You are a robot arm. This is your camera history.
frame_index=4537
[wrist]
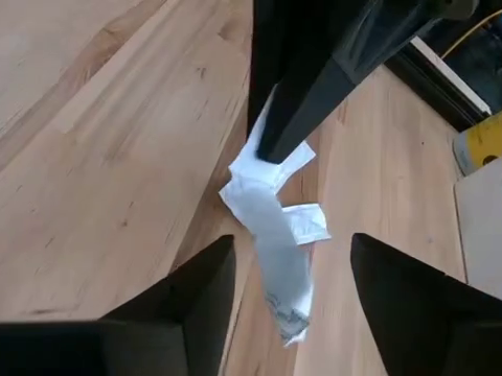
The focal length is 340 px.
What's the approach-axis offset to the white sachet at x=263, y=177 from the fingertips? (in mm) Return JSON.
{"answer_mm": 11}

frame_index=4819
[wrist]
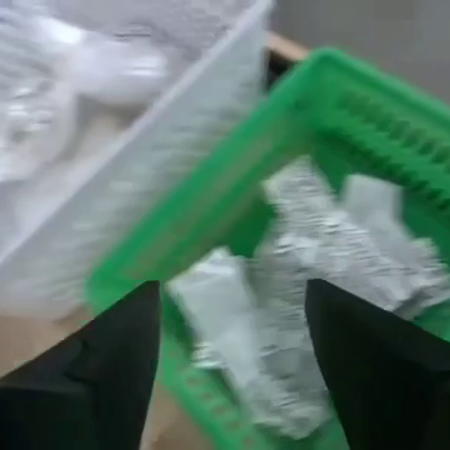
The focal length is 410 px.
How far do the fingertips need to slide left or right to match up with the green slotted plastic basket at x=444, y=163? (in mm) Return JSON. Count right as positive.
{"right_mm": 89}

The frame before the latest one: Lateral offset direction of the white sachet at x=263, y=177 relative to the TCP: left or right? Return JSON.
{"answer": "left"}

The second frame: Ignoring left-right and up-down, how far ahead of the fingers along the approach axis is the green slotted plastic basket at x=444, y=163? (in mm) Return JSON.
{"answer_mm": 70}

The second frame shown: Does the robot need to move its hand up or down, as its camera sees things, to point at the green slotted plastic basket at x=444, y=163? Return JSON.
{"answer": "up"}

